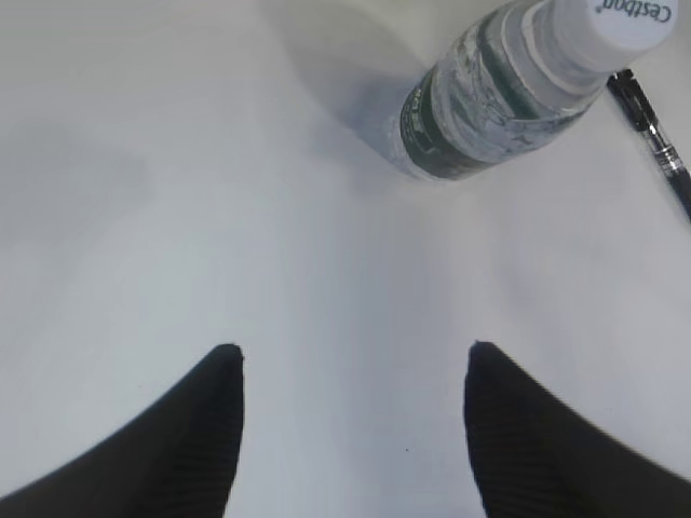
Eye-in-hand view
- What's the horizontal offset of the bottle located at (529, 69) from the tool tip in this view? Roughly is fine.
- Right: 2 inches
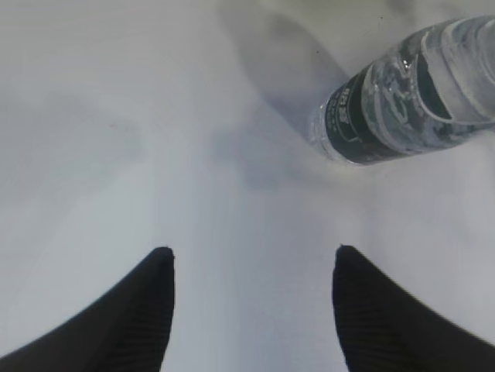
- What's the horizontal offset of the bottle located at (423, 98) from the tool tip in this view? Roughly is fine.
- Right: 3 inches
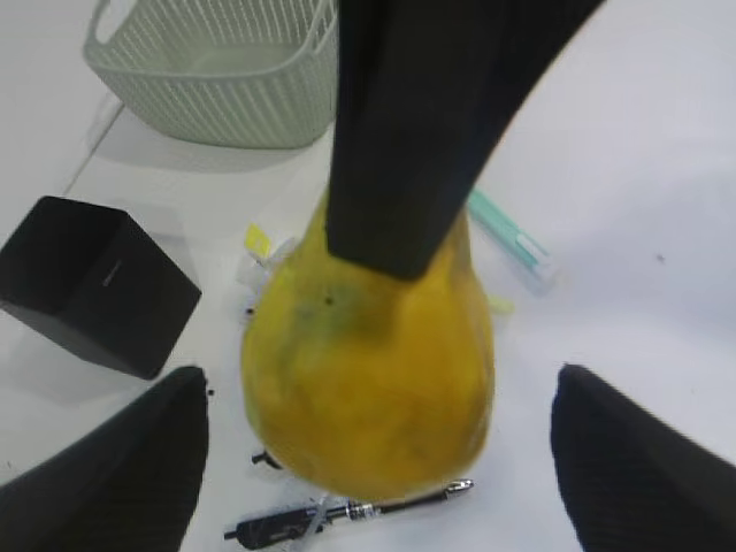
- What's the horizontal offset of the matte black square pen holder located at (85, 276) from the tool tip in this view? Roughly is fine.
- Left: 7 inches
